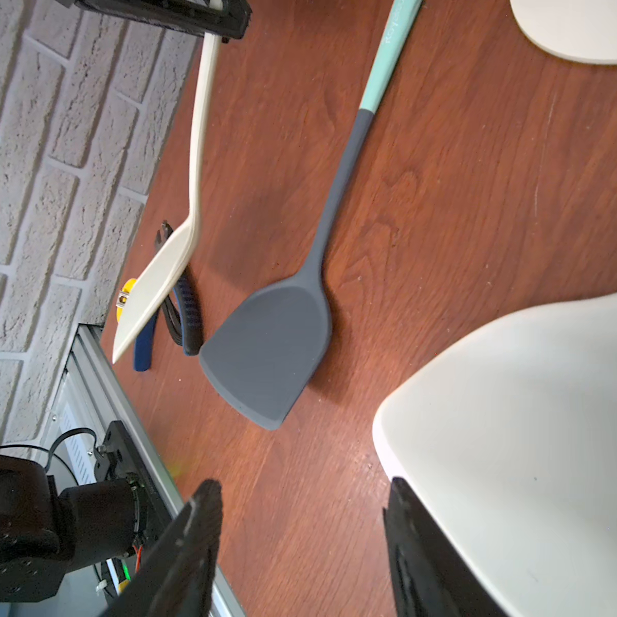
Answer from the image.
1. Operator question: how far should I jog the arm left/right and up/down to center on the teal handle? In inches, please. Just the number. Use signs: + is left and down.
[-1.9, -4.6]
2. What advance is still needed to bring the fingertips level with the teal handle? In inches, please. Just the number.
8.2
